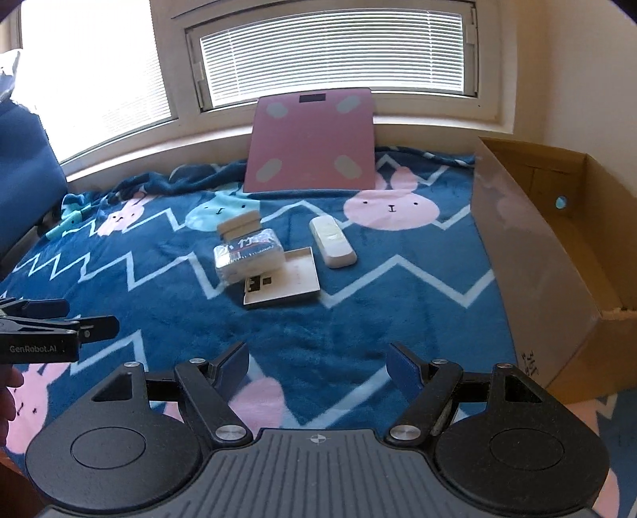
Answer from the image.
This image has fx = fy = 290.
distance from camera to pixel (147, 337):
31.1 cm
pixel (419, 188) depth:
51.0 cm
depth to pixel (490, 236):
33.7 cm
